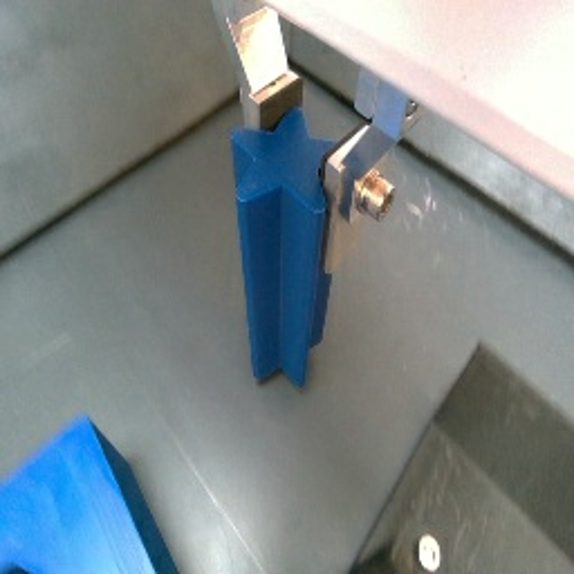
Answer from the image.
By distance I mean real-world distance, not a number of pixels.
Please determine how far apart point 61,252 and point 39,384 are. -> 7.5 cm
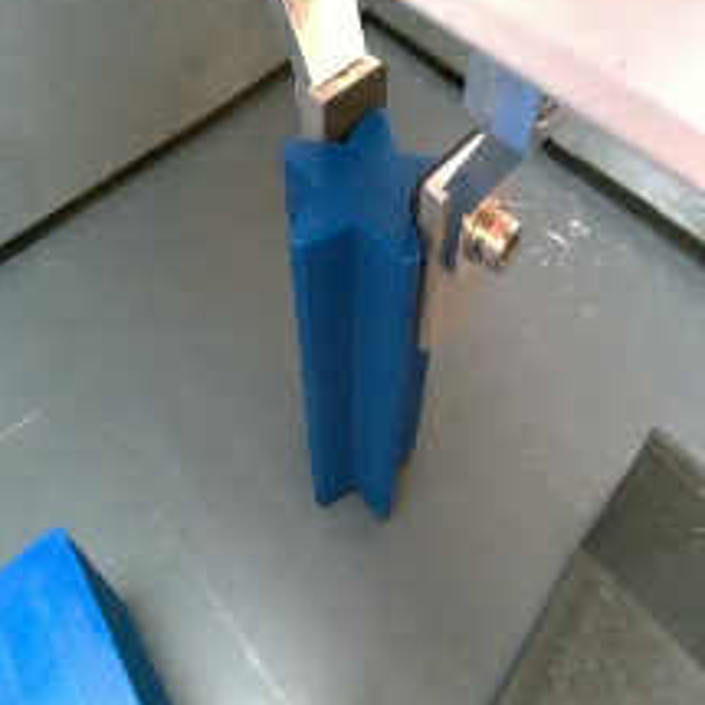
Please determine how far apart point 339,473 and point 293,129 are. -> 17.3 cm
